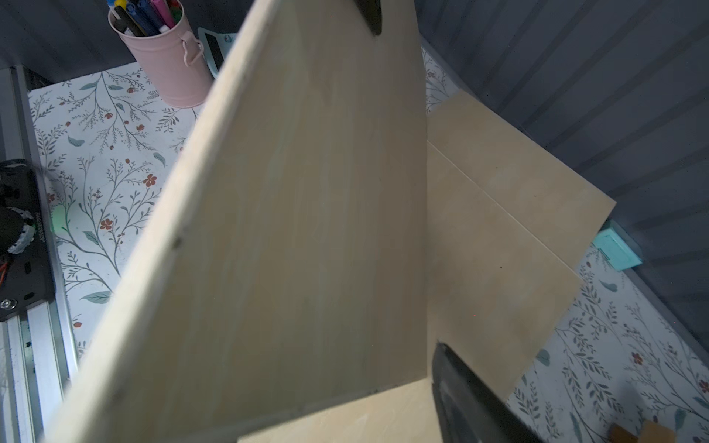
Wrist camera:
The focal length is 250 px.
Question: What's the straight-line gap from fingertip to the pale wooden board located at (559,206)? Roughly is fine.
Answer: 42 centimeters

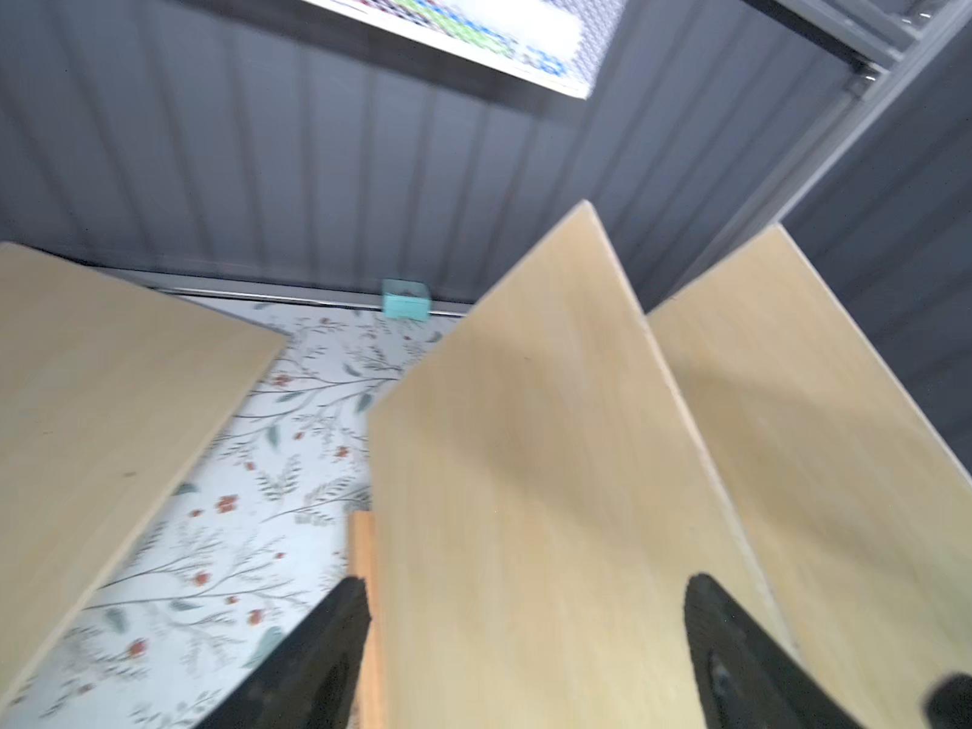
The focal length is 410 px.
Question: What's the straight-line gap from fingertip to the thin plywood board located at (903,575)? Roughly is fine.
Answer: 31 centimeters

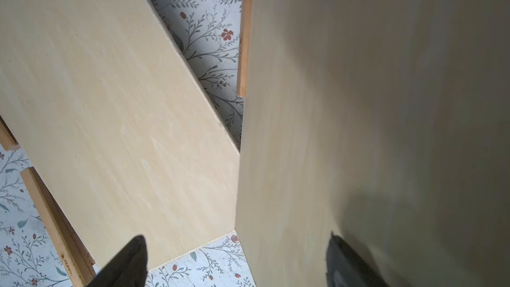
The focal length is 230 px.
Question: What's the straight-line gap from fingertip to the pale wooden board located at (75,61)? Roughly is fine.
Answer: 31 centimeters

